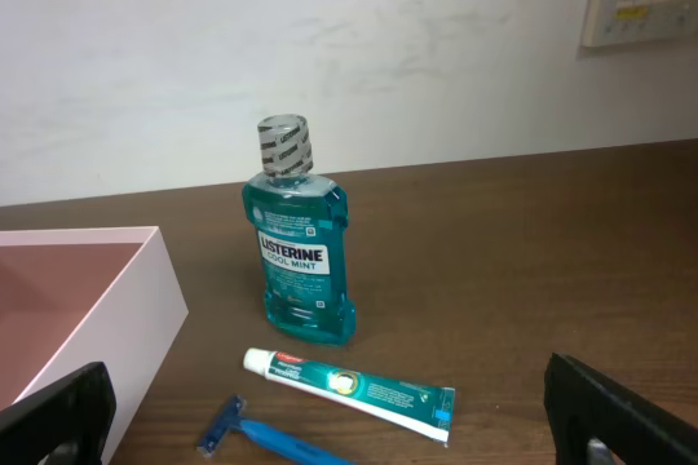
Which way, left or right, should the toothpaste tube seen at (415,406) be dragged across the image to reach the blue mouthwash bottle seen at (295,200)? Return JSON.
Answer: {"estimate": "left"}
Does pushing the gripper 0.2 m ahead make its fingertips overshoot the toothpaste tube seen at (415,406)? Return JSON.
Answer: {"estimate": true}
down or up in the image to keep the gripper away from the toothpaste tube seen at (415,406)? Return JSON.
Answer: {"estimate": "up"}
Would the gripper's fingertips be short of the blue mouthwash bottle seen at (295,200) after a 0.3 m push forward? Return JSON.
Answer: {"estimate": false}
